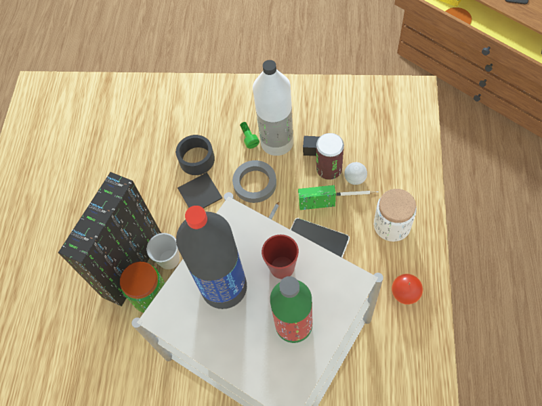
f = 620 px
i need the depth for the jar at column 395, row 214
Maybe 1.38 meters.

How far away does the point at column 280, row 137 sit from the point where this was shot?
Maybe 1.54 meters.

quick q: the point at column 263, row 312 under 2 meters from the cam? True or false?
true

What depth would a depth sensor at the camera report for the bottle at column 274, row 109?
It's about 1.43 meters away.

How far into the scene is the point at column 304, row 189, counting from the camera?
That's 1.48 meters.

I want to know how far the jar at column 395, row 214 is from the bottle at column 274, row 109.
About 0.37 meters, straight-line.

